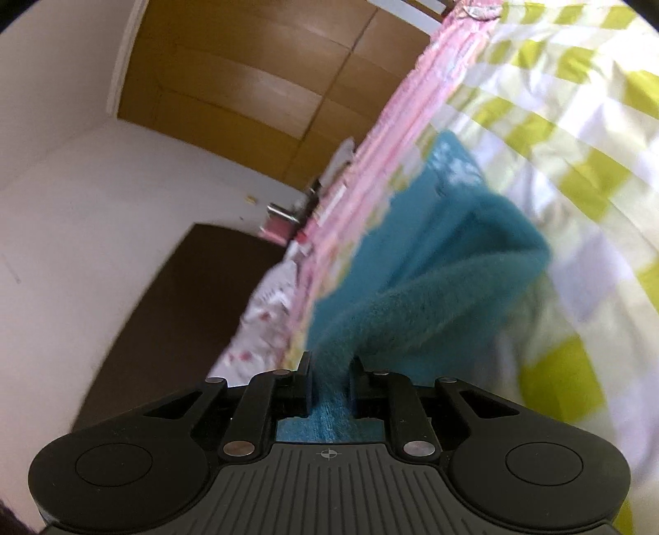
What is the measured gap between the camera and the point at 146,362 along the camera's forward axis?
3.316ft

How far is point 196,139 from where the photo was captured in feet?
7.242

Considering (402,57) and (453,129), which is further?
(402,57)

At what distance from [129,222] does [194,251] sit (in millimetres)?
487

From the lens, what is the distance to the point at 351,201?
3.208 ft

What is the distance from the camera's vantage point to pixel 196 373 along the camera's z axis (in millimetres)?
1055

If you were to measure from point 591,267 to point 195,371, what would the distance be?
3.895 ft

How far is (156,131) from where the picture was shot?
2.146 m

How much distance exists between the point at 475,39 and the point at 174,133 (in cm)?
250.2

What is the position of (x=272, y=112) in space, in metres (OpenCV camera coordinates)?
(-0.430, -1.307, 2.048)

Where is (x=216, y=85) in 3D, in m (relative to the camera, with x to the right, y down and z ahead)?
(-0.873, -1.542, 1.891)

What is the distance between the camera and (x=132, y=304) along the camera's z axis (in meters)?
1.219

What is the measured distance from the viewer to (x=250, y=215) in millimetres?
2022

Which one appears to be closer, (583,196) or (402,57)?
(583,196)

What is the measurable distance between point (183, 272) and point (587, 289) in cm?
151.6

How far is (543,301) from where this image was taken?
17.7cm

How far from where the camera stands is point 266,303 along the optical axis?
1018 mm

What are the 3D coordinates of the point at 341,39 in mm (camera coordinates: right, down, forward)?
(81, -1700, 1628)

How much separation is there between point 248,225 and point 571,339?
196.1 centimetres

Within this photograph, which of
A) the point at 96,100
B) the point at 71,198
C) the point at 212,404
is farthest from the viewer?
the point at 96,100

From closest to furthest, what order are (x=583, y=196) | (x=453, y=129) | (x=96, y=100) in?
(x=583, y=196) → (x=453, y=129) → (x=96, y=100)

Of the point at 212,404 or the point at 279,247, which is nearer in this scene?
the point at 212,404

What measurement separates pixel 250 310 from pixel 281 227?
0.841m
